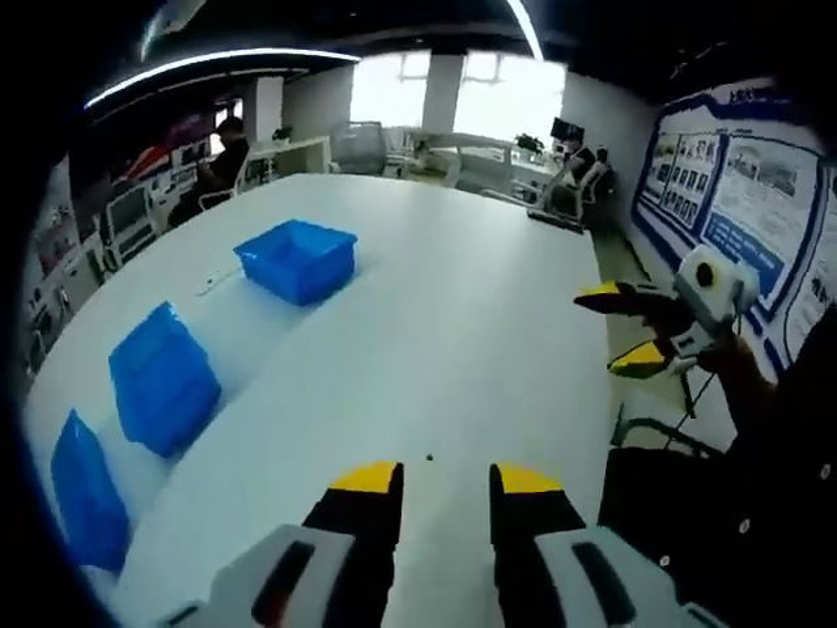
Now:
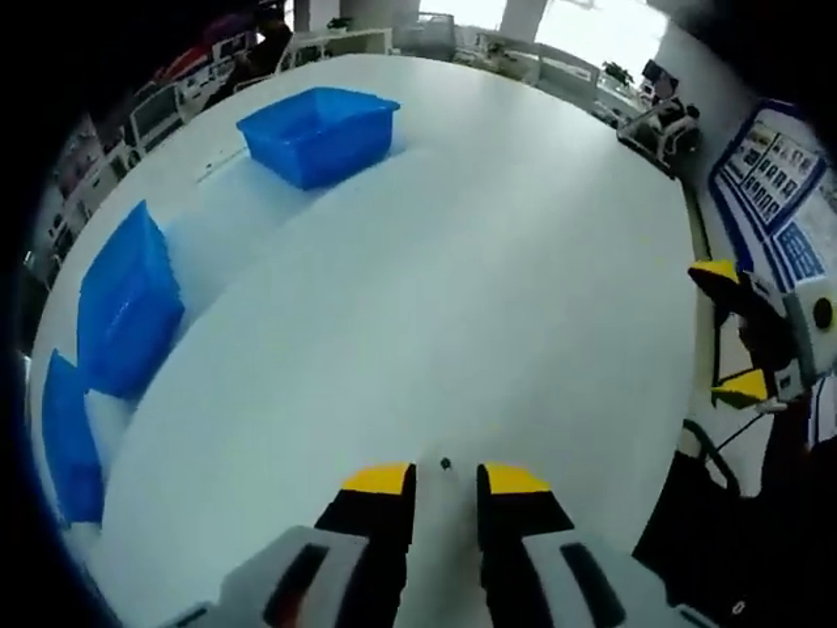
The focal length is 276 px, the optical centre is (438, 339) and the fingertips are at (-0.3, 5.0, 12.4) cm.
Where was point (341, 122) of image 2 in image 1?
[323, 255]
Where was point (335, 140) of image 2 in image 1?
[318, 268]
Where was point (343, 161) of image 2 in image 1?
[324, 284]
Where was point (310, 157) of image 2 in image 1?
[301, 281]
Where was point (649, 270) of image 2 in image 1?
[564, 315]
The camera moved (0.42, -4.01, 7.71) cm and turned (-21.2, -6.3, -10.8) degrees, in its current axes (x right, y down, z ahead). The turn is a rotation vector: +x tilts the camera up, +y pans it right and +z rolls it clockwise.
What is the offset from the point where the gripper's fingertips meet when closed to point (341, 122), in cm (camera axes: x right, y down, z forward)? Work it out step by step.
Same point in image 1: (323, 255)
Lens distortion: too large to triangulate
Depth by eye ≈ 16.3 cm
Right of the camera ≈ -7.9 cm
Down from the camera ≈ -17.9 cm
Offset = (right, down, depth) - fingertips = (-7.9, -17.9, 16.3) - (-0.3, 5.0, 12.4) = (-7.6, -22.9, 3.9) cm
Between the fingers? no
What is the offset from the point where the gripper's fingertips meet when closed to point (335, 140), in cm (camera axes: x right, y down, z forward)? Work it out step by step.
Same point in image 1: (318, 268)
Lens distortion: too large to triangulate
Depth by eye ≈ 17.4 cm
Right of the camera ≈ -8.6 cm
Down from the camera ≈ -16.7 cm
Offset = (right, down, depth) - fingertips = (-8.6, -16.7, 17.4) - (-0.3, 5.0, 12.4) = (-8.3, -21.7, 5.0) cm
Between the fingers? no
